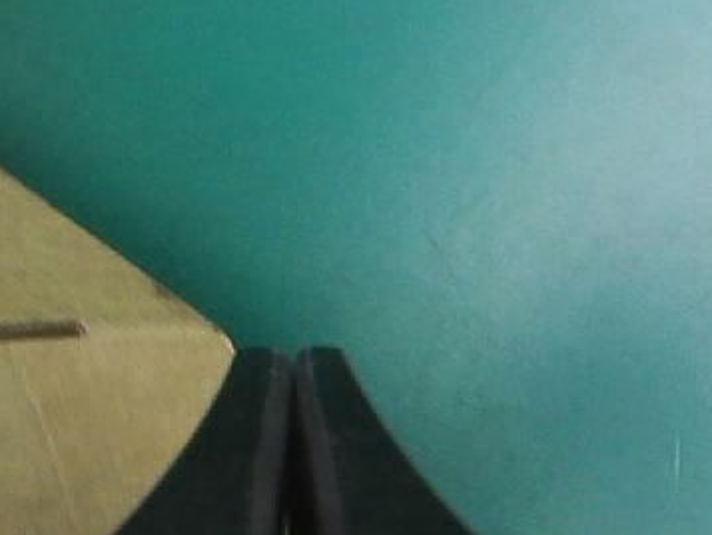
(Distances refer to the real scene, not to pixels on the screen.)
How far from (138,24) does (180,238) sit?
0.071 metres

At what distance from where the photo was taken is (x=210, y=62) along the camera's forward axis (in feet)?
0.989

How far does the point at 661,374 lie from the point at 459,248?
0.199 ft

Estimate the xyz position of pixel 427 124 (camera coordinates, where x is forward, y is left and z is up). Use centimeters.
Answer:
(28.7, -2.1, 4.2)

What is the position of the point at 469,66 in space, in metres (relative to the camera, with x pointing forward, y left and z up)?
(0.285, -0.033, 0.058)

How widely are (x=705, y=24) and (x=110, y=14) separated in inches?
7.02

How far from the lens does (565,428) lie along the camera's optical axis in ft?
0.896

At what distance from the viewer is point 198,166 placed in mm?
299

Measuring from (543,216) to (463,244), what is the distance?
2.3 centimetres

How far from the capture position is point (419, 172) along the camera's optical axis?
28.6cm

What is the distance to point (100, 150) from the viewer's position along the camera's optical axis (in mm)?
306

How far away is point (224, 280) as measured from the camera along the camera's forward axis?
0.296 metres

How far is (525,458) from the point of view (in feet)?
0.902

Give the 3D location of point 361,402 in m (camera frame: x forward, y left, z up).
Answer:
(0.106, -0.001, -0.014)

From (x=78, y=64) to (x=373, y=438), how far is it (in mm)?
244

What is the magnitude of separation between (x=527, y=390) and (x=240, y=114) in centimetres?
11.6

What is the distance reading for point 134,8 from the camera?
1.011 ft

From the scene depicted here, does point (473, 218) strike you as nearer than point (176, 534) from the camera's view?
No

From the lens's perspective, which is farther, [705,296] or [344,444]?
[705,296]

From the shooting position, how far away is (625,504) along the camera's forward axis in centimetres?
26.9

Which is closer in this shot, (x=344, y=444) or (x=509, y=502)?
(x=344, y=444)
